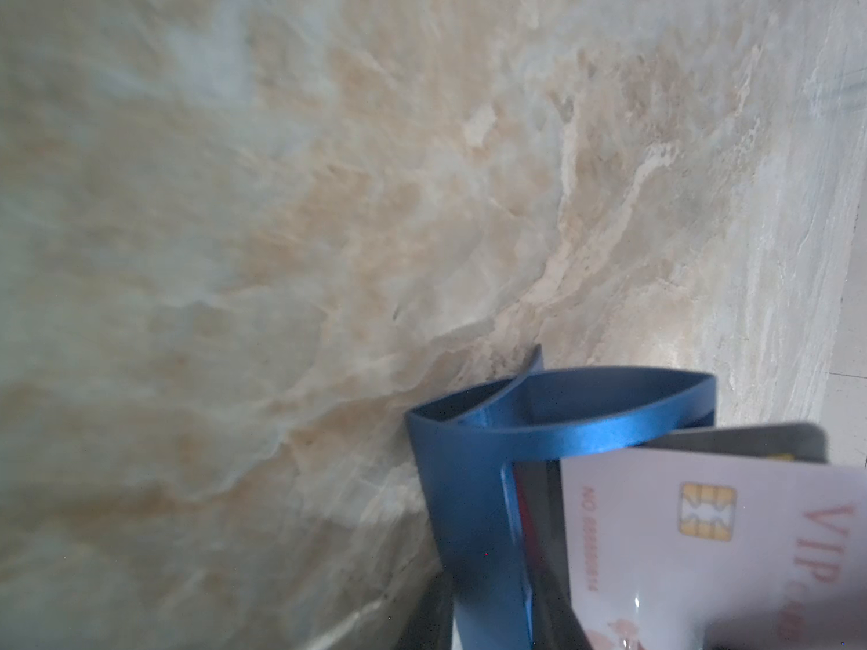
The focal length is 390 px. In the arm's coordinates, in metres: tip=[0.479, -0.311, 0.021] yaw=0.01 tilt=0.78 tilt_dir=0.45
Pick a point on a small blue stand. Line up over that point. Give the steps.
Small blue stand: at (481, 480)
Going straight down, the gripper lands at: (487, 591)
Gap right in the image ~ -0.012 m
Gap up in the image ~ 0.034 m
Image right, in the arm's axes = (cos(yaw), sin(yaw)) = (cos(0.01), sin(0.01)) = (1.000, 0.010)
Image up, in the arm's axes = (-sin(yaw), cos(yaw)) = (-0.010, 1.000)
Move = gap right * image right + gap up * image up = -0.012 * (1.000, 0.010) + 0.034 * (-0.010, 1.000) = (-0.012, 0.034) m
Target = tip + move = (0.479, -0.311) + (-0.012, 0.034) = (0.467, -0.277) m
Length of the move = sqrt((-0.012)**2 + 0.034**2) = 0.036 m
Lined up before moving (within 0.02 m)? 0.036 >= 0.02, so no
